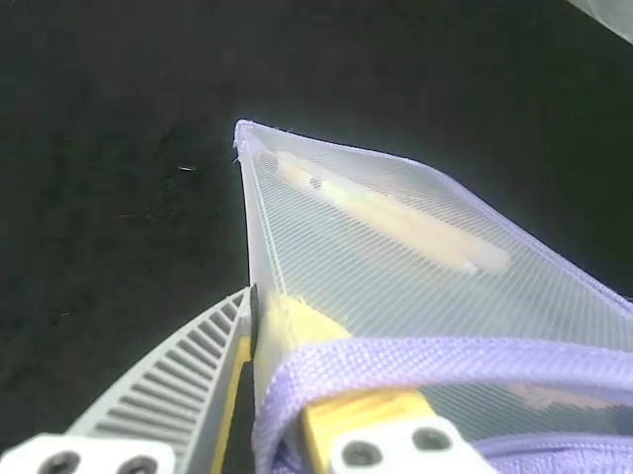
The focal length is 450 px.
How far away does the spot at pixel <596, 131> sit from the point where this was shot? 313 millimetres
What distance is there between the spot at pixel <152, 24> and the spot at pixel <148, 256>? 152 millimetres
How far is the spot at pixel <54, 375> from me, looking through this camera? 250 millimetres
